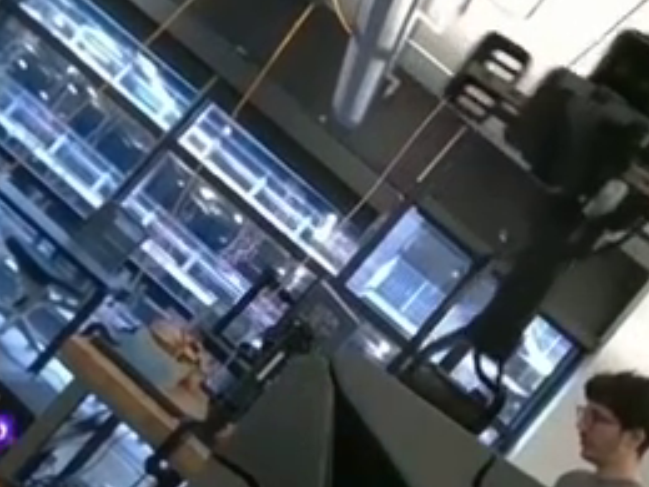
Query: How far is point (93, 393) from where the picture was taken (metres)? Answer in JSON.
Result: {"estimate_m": 1.98}
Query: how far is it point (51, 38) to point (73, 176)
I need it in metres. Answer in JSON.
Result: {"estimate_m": 0.84}
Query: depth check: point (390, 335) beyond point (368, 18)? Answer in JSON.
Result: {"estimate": true}
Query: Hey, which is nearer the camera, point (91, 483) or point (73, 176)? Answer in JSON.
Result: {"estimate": "point (91, 483)"}
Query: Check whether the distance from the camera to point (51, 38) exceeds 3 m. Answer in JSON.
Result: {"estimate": true}
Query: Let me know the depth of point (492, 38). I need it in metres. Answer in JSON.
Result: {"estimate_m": 0.54}
